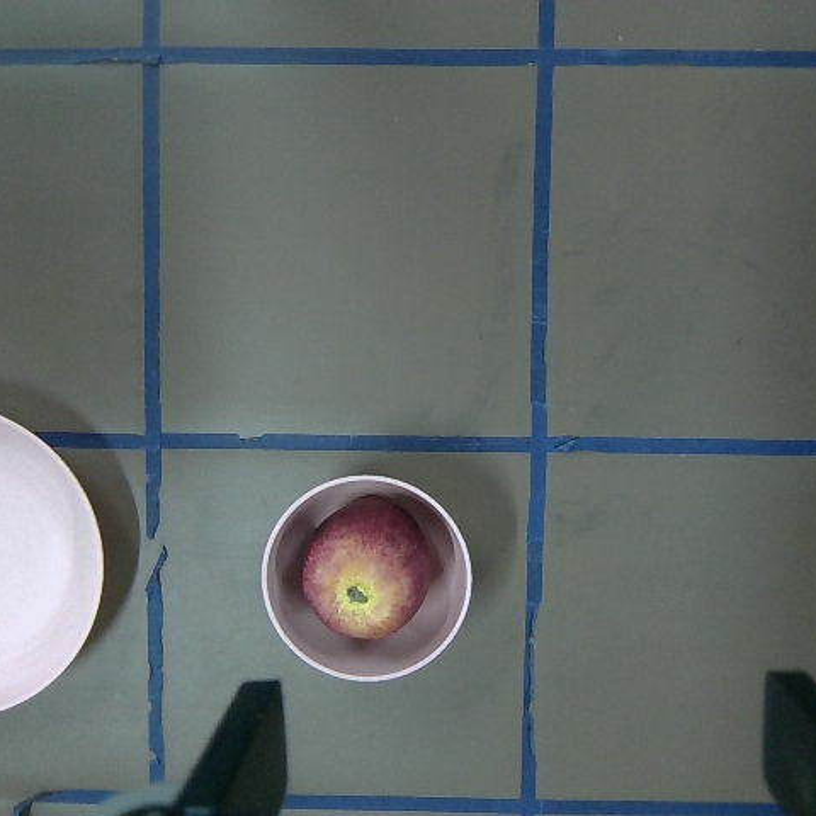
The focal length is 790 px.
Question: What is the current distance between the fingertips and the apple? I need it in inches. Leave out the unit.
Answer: 11.1

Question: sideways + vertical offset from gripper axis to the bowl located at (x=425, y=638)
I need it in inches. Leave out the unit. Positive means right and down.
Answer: -1.4, 4.4

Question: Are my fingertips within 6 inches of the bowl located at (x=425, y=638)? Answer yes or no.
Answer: no

